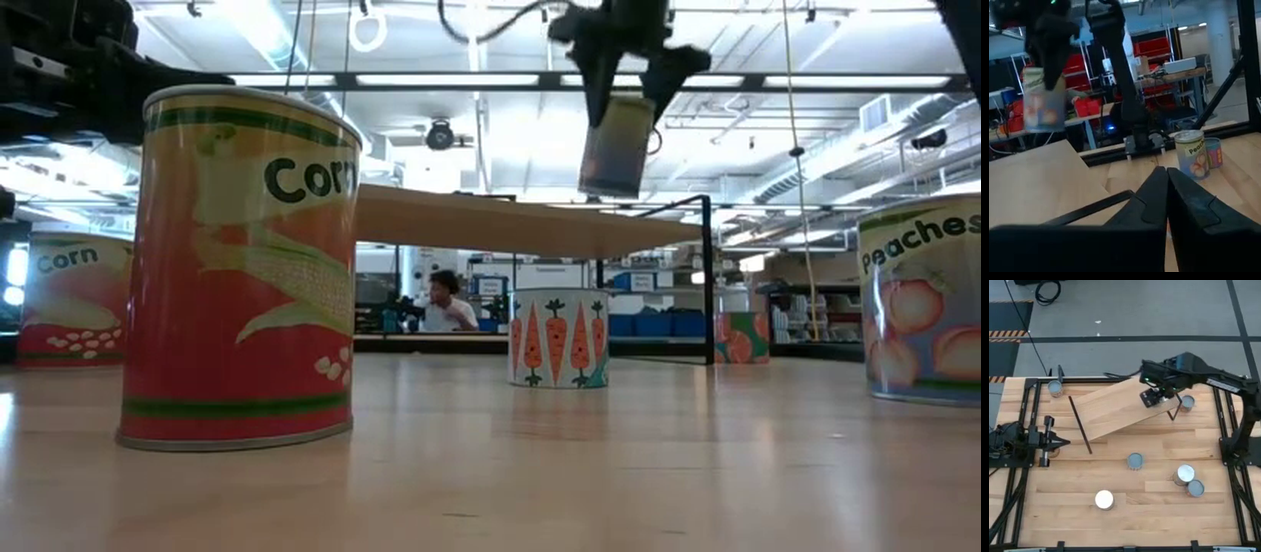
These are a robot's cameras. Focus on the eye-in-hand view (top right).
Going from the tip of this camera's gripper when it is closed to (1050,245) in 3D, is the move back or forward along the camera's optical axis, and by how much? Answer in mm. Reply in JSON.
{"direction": "back", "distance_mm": 72}

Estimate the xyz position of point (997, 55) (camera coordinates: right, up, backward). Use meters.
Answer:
(-2.270, 1.445, -4.606)

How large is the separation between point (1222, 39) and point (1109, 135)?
2766mm

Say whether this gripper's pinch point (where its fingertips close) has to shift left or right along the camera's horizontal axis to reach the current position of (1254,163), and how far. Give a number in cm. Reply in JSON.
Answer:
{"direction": "right", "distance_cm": 28.6}

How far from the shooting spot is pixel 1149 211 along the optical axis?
0.065 metres

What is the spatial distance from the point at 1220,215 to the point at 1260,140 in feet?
2.334

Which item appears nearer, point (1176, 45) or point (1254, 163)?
point (1254, 163)

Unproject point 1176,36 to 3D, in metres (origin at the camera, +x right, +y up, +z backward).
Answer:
(0.886, 1.693, -4.101)

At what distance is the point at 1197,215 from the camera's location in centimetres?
6.3

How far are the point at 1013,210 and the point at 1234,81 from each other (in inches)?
26.73

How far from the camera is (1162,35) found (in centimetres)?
417.9

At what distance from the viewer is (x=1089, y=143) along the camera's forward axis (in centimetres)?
288.6

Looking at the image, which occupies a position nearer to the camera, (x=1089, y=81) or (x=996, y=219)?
(x=996, y=219)

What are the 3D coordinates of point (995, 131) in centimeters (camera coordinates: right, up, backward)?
(-135.8, 4.3, -270.8)

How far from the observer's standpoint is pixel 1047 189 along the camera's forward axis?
286 millimetres

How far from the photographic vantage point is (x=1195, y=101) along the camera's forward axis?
2414 mm

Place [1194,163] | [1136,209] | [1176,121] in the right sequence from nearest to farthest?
[1136,209], [1194,163], [1176,121]

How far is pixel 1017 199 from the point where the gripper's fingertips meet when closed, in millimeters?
223

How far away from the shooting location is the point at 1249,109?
2.398 ft

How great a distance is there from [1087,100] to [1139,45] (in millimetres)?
2070

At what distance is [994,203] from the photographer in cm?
27.9

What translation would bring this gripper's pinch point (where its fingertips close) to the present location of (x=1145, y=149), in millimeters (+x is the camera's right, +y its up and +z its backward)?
(46, -22, -659)

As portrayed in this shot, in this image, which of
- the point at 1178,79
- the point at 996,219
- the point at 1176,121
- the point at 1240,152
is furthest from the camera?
the point at 1176,121

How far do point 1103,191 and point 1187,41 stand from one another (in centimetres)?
467.4

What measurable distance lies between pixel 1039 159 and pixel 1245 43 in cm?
62.6

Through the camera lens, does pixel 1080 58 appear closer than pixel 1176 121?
No

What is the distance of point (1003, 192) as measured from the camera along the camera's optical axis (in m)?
0.305
